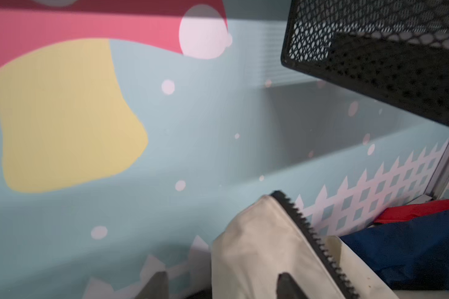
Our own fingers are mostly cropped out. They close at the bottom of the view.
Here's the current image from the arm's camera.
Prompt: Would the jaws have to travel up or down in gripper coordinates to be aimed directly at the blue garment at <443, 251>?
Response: down

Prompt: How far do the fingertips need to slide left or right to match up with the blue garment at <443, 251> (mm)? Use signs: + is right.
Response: +267

